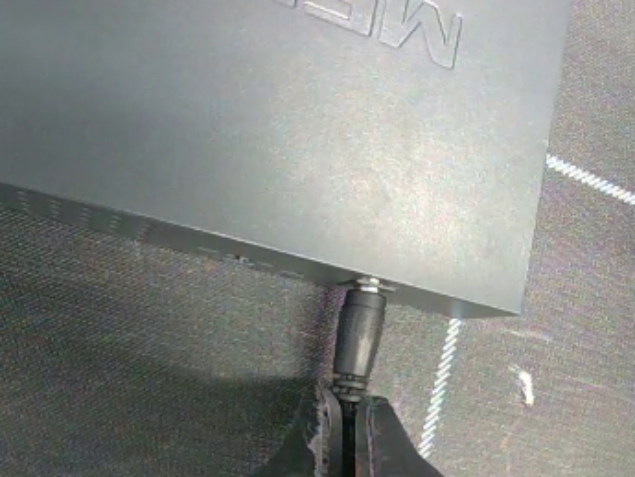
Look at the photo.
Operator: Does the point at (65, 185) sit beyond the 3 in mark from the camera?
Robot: Yes
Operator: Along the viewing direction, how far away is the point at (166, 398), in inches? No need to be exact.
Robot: 6 in
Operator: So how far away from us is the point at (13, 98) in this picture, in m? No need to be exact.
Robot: 0.12 m
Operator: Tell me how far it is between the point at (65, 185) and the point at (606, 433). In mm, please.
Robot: 139 mm
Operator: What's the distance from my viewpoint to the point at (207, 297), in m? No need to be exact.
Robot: 0.15 m
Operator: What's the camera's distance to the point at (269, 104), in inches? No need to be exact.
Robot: 5 in
